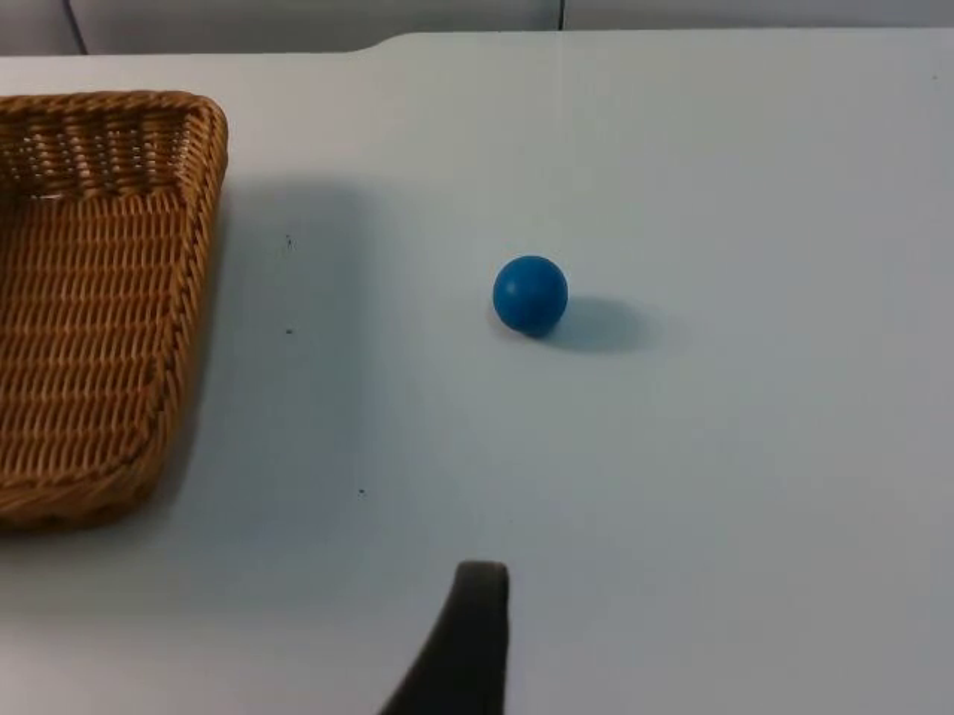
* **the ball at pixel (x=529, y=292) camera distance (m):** 0.475
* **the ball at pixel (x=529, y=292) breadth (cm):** 4.1
